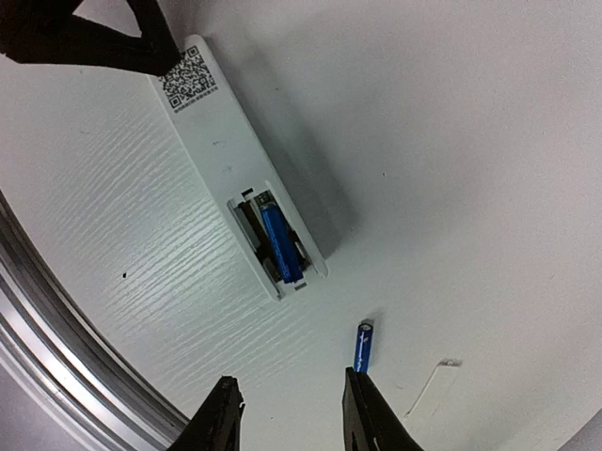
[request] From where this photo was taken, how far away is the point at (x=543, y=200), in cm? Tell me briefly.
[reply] Depth: 20.0 cm.
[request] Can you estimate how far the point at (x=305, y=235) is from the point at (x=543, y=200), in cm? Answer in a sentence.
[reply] My estimate is 19.2 cm.
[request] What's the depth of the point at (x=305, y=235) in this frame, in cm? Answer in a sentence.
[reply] It's roughly 16.9 cm from the lens.
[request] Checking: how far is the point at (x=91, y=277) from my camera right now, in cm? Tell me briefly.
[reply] Maybe 18.4 cm.
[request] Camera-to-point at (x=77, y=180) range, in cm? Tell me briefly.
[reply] Estimated at 17.0 cm.
